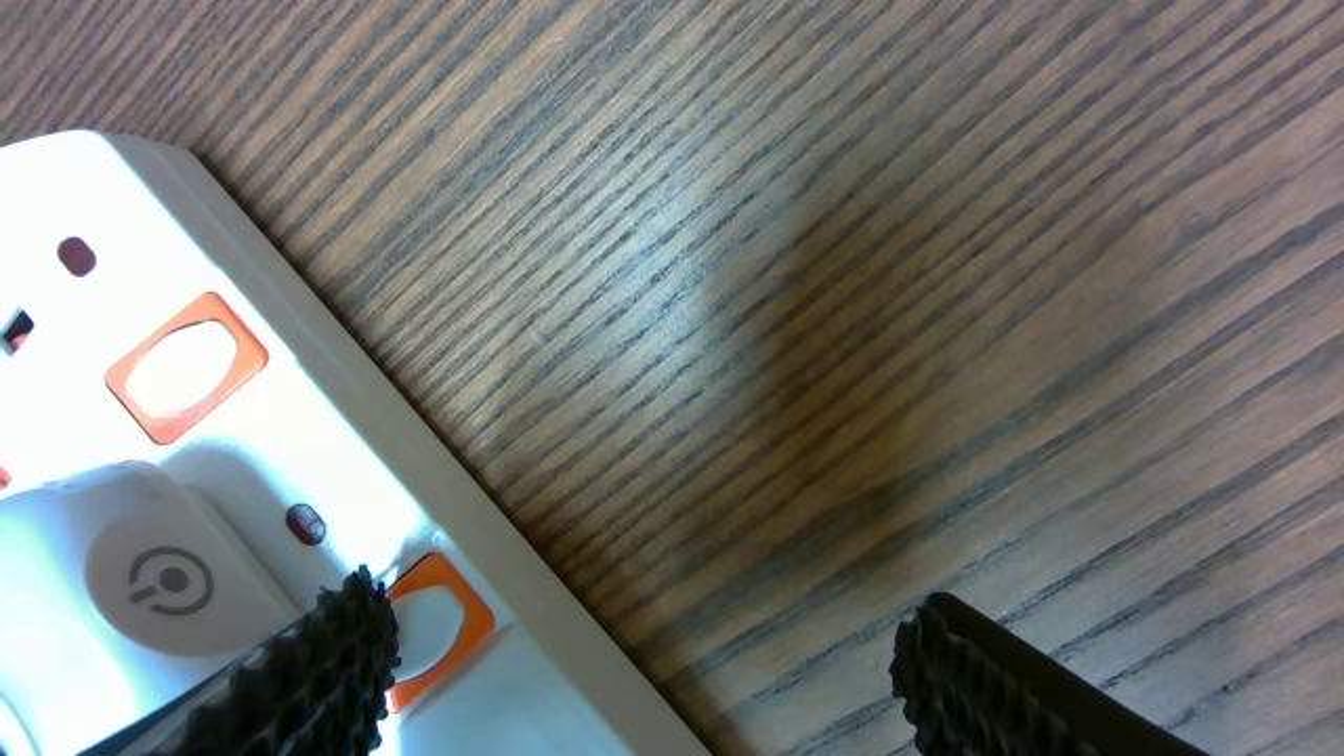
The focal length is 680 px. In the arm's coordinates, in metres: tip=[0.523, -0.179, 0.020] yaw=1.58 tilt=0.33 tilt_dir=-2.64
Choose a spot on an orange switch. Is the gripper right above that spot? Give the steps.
Orange switch: pixel (431, 626)
Spot straight below the gripper: (690, 549)
Offset right in the image ~ -0.038 m
Offset up in the image ~ -0.007 m
Image right, in the arm's axes = (cos(yaw), sin(yaw)) = (cos(1.58), sin(1.58)) = (-0.009, 1.000)
Image up, in the arm's axes = (-sin(yaw), cos(yaw)) = (-1.000, -0.009)
Move = offset right * image right + offset up * image up = -0.038 * (-0.009, 1.000) + (-0.007) * (-1.000, -0.009) = (0.007, -0.038) m
New position = tip + move = (0.523, -0.179) + (0.007, -0.038) = (0.530, -0.217) m
Length of the move = sqrt(0.007**2 + (-0.038)**2) = 0.039 m
Lined up (within 0.02 m)? 0.039 >= 0.02, so no
